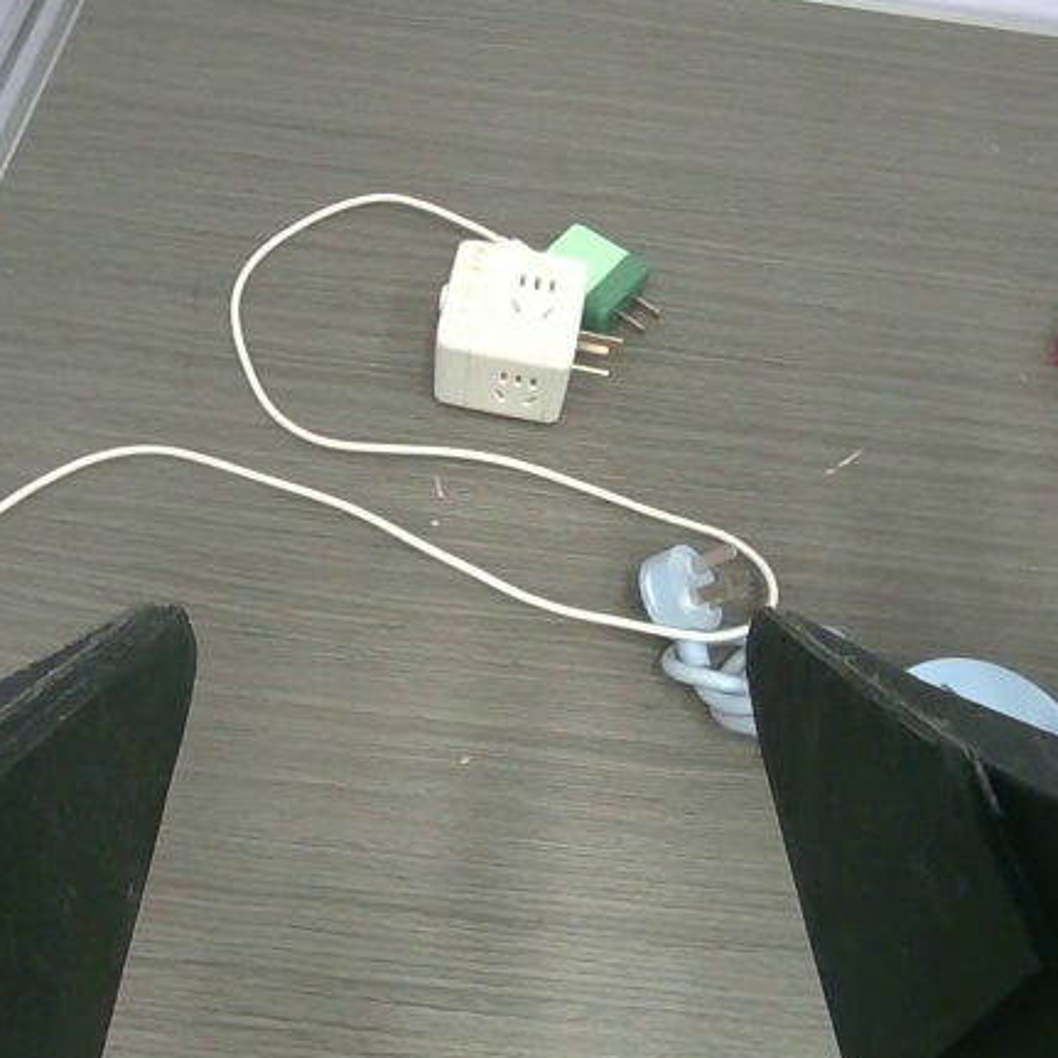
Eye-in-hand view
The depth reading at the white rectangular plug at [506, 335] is 392 mm.
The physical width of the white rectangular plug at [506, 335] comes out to 57 mm.
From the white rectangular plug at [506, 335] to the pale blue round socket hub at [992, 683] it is 232 mm.
